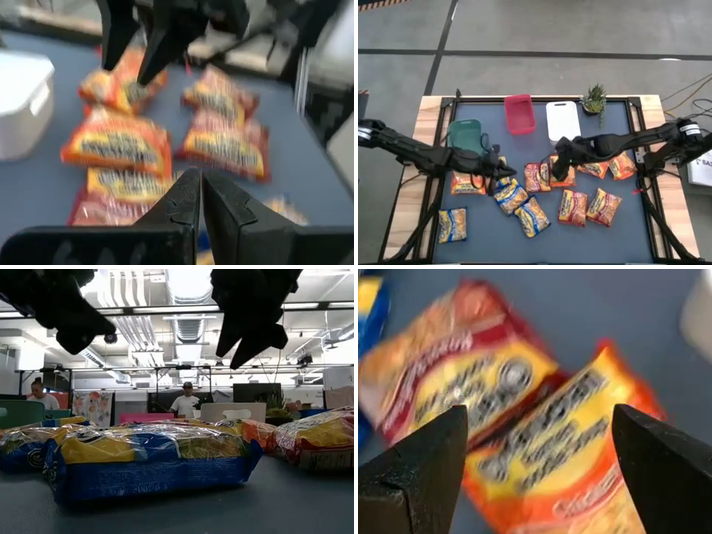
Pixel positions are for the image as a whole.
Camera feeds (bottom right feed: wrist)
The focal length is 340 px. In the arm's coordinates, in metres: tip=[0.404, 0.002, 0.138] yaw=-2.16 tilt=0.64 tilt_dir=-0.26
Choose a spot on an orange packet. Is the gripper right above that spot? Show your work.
Orange packet: pixel (586, 461)
Going straight down, the gripper lands at: (572, 434)
Error right in the image ≈ 0.007 m
Error up in the image ≈ -0.016 m
Image right, in the arm's axes = (cos(yaw), sin(yaw)) = (cos(-2.16), sin(-2.16)) = (-0.556, -0.831)
Image up, in the arm's axes = (-sin(yaw), cos(yaw)) = (0.831, -0.556)
Move = error right × image right + error up × image up = 0.007 × (-0.556, -0.831) + (-0.016) × (0.831, -0.556) = (-0.017, 0.003) m
New position = tip + move = (0.404, 0.002) + (-0.017, 0.003) = (0.387, 0.005) m
Length of the move = √((-0.017)² + 0.003²) = 0.017 m
Lined up (within 0.02 m)? 0.017 < 0.02, so yes
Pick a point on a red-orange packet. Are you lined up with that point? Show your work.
Red-orange packet: pixel (450, 383)
Going straight down, the gripper lands at: (572, 434)
Error right in the image ≈ -0.079 m
Error up in the image ≈ 0.033 m
Image right, in the arm's axes = (cos(yaw), sin(yaw)) = (cos(-2.16), sin(-2.16)) = (-0.556, -0.831)
Image up, in the arm's axes = (-sin(yaw), cos(yaw)) = (0.831, -0.556)
Move = error right × image right + error up × image up = -0.079 × (-0.556, -0.831) + 0.033 × (0.831, -0.556) = (0.071, 0.047) m
New position = tip + move = (0.404, 0.002) + (0.071, 0.047) = (0.475, 0.049) m
Length of the move = √(0.071² + 0.047²) = 0.085 m
Lined up (within 0.02 m)? 0.085 ≥ 0.02, so no
